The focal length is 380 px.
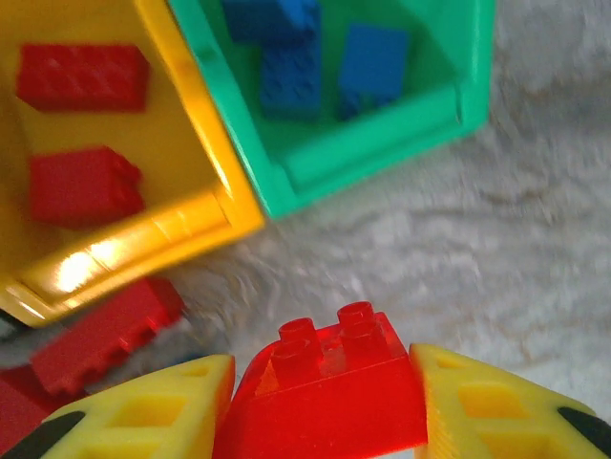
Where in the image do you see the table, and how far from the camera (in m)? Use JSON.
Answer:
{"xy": [477, 249], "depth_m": 0.207}

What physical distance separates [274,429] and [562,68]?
0.257 meters

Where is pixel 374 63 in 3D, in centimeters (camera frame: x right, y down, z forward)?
(3.2, -8.4, 18.7)

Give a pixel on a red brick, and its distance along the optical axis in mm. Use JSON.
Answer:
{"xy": [325, 378], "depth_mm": 83}

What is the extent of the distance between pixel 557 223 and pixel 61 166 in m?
0.263

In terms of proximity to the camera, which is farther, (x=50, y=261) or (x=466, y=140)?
(x=466, y=140)

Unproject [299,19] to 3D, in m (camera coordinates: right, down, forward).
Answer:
(-0.005, -0.102, 0.180)

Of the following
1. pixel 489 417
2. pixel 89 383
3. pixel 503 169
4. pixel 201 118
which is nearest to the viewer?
pixel 489 417

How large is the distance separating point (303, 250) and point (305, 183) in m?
0.047

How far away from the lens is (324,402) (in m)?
0.079

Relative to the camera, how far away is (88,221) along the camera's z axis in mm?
192

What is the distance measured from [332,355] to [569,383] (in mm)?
173

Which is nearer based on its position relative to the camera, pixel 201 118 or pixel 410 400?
pixel 410 400

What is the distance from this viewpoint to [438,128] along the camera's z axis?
7.18 inches

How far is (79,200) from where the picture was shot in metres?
0.178

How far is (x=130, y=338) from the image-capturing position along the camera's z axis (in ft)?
0.572

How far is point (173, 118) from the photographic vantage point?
217 millimetres

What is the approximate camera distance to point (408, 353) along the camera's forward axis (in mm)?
85

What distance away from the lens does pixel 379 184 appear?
213 mm

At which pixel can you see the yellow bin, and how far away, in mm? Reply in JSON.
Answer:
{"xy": [191, 220], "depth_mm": 169}
